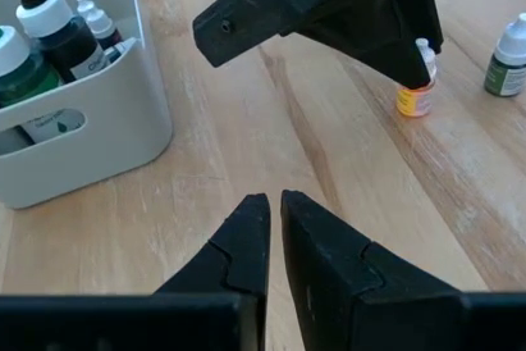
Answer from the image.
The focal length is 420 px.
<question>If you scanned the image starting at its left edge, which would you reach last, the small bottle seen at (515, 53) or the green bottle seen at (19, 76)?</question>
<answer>the small bottle</answer>
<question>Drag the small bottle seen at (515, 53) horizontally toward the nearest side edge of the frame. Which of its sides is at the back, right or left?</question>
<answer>left</answer>
